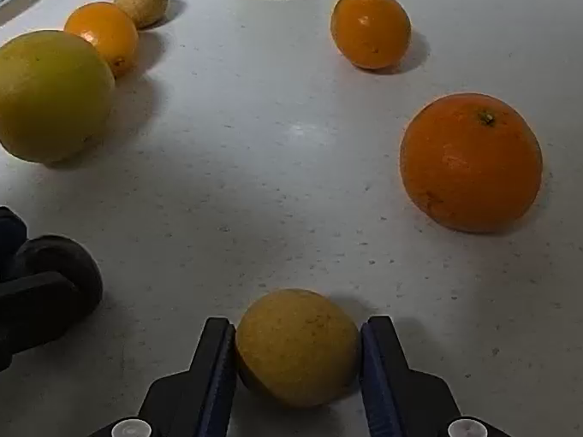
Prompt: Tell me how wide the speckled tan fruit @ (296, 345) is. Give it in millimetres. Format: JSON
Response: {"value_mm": 28}

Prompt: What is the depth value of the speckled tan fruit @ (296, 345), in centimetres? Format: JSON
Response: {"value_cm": 10.9}

